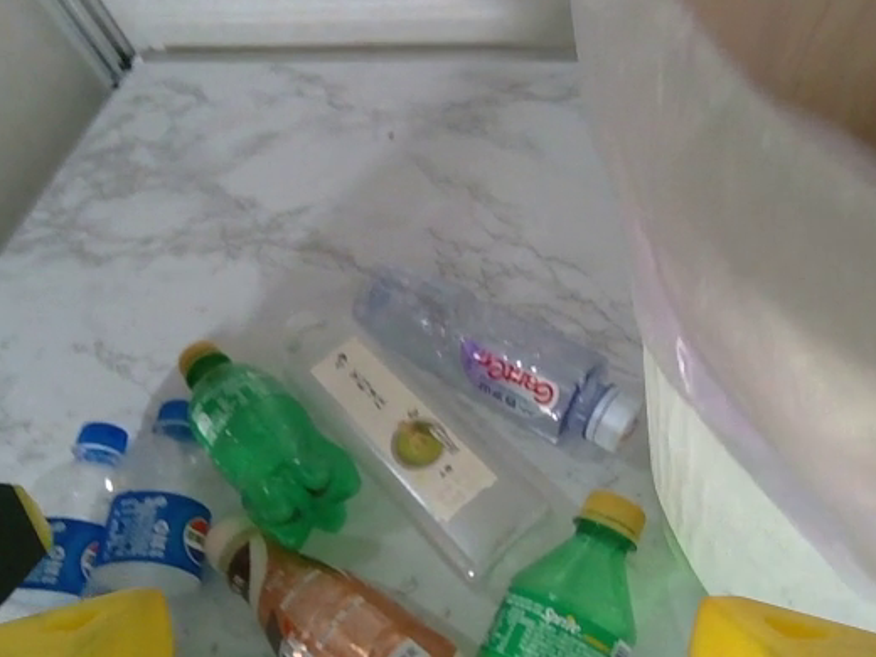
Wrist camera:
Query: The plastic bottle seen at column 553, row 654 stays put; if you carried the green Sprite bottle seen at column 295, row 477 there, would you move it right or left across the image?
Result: right
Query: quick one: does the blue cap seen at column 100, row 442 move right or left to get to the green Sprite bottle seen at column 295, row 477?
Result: right
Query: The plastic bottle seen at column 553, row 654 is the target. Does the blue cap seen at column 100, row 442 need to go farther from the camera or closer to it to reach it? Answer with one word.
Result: closer
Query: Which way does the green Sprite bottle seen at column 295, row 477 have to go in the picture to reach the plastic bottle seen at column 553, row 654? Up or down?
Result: down
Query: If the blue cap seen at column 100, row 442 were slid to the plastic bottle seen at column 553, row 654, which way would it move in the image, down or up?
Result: down
